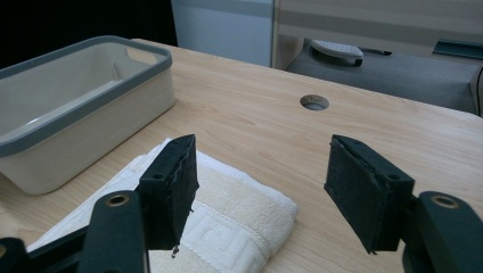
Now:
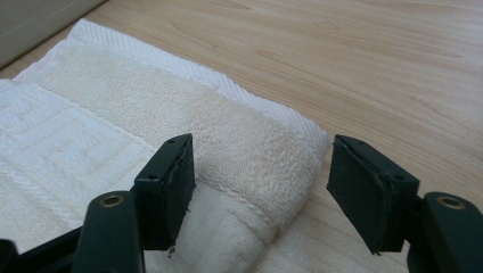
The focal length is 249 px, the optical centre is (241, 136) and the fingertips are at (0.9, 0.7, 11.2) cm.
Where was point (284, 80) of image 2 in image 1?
[275, 172]
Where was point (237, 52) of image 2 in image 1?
[247, 153]
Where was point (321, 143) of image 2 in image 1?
[293, 210]
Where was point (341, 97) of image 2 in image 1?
[307, 183]
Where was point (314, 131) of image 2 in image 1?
[290, 203]
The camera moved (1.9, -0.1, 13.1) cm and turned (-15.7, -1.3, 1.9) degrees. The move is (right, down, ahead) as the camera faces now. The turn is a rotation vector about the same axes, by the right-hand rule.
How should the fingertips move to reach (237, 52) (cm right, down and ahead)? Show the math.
Match in image 1: (247, 153)
Lens distortion: small
With the camera's turn undone = (247, 153) rotated by (15.7, 1.3, -1.9) degrees = (252, 84)
Disparity in y = 84 - 52 = 32 px
Pixels from centre = 84 - 136 = -52 px
Depth = (focal length * move down - pixels from centre * move ahead) / disparity = (249 * (-0.1) - (-52) * 13.1) / 32 = (-24.9 - (-681.2)) / 32 = 656.3 / 32 = 20.5 cm
Right of the camera = (x - centre x) * depth / focal length = (237 - 241) * 20.5 / 249 = -0.3 cm
Down from the camera = (y - centre y) * depth / focal length = (52 - 136) * 20.5 / 249 = -6.9 cm
From the fingertips = (right, down, depth) - fingertips = (-0.3, -6.9, 20.5) - (0.9, 0.7, 11.2) = (-1.2, -7.6, 9.3) cm
Between the fingers? no
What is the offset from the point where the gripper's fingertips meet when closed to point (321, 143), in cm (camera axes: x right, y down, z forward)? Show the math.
Match in image 1: (293, 210)
Lens distortion: small
With the camera's turn undone = (293, 210) rotated by (15.7, 1.3, -1.9) degrees = (298, 138)
Disparity in x = 298 - 321 = -23 px
Pixels from centre = 298 - 241 = 57 px
Depth = (focal length * move right - pixels from centre * move ahead) / disparity = (249 * 1.9 - 57 * 13.1) / (-23) = (473.1 - 746.7) / (-23) = -273.6 / (-23) = 11.9 cm
Right of the camera = (x - centre x) * depth / focal length = (321 - 241) * 11.9 / 249 = 3.8 cm
Down from the camera = (y - centre y) * depth / focal length = (143 - 136) * 11.9 / 249 = 0.3 cm
From the fingertips = (right, down, depth) - fingertips = (3.8, 0.3, 11.9) - (0.9, 0.7, 11.2) = (2.9, -0.4, 0.7) cm
Between the fingers? maybe
